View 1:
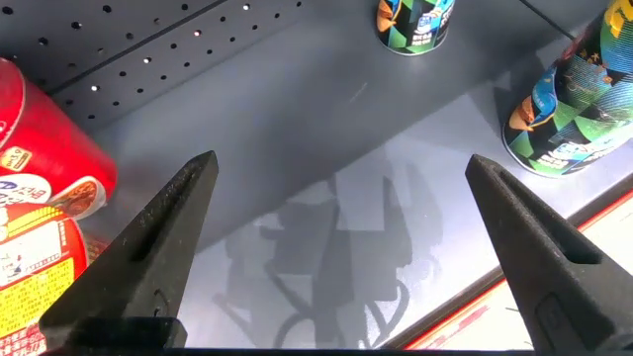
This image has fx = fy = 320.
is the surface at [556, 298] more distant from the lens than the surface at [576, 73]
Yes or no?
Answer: no
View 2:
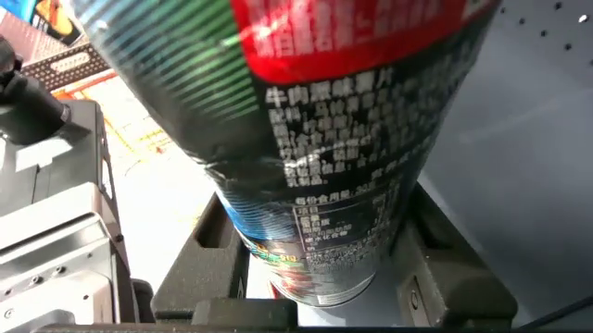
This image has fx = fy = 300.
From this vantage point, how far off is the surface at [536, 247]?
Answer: 7.3 inches
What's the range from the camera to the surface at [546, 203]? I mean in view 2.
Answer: 7.8 inches
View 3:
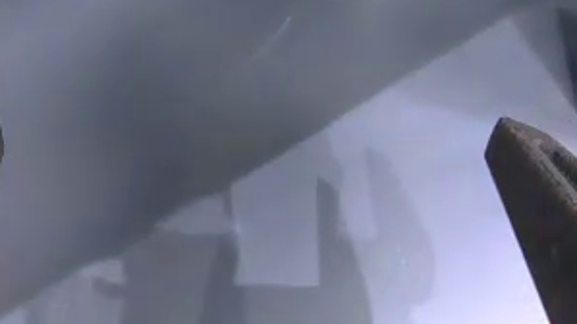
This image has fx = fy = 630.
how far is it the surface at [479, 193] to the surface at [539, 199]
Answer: 6.3 inches
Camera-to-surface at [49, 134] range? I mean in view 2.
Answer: 17.4 inches
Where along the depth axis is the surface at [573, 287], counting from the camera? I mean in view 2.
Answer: 6.7 inches
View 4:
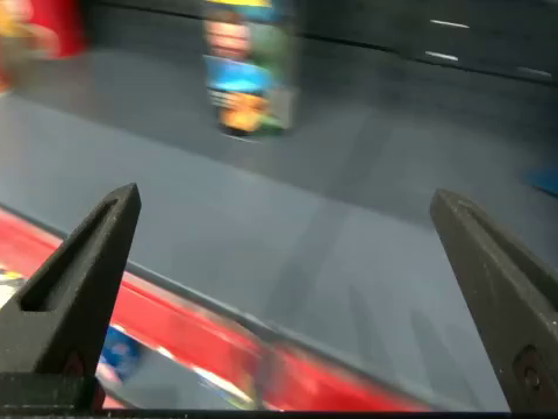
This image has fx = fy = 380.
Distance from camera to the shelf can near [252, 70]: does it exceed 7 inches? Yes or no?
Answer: yes
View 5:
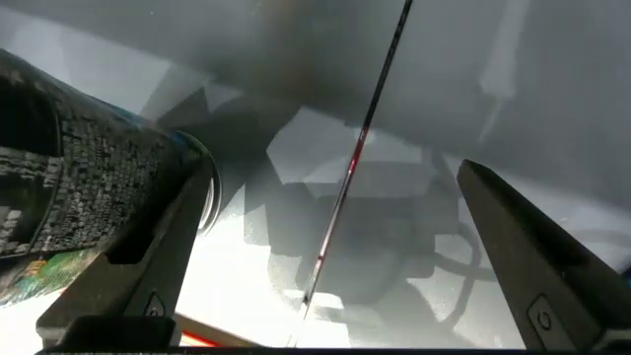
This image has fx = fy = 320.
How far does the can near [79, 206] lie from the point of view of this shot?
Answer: 2.9 inches
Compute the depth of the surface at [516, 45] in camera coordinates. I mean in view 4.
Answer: 11.9 inches
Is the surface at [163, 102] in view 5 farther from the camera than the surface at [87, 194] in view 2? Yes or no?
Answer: no
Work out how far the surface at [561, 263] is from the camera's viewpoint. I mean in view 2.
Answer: 7.0 inches
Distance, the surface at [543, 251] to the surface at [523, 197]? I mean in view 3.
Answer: 0.4 inches
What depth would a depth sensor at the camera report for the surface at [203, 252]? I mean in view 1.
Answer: 9.5 inches
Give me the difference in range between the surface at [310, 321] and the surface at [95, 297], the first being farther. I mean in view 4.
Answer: 5.1 inches
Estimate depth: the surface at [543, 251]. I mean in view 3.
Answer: 4.5 inches
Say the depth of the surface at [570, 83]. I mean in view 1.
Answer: 7.5 inches
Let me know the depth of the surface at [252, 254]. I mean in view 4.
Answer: 9.9 inches
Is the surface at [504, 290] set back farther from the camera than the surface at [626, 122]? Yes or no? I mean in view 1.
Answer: yes
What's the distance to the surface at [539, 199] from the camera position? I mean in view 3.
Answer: 4.5 inches
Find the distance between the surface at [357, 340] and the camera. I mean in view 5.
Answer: 6.0 inches
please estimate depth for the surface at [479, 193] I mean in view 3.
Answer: 10.7 inches
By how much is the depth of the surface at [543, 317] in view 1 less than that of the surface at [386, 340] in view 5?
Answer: 2.6 inches
